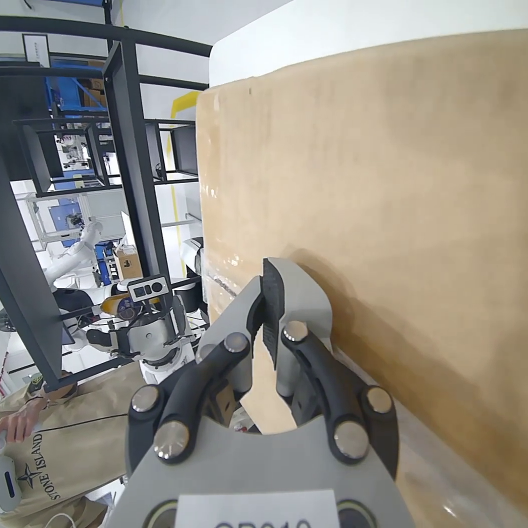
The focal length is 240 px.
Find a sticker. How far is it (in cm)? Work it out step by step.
Pixel: (297, 508)
Opposite edges: (178, 508), (336, 508)
Size in the image = 336 - 178 = 158 px
Actual size: about 3.1 cm
Distance from the camera = focal length * actual size / size in the image = 240 * 3.1 / 158 = 4.7 cm
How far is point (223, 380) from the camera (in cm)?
7.8
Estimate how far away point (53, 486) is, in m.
0.741
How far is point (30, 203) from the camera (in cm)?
278.5
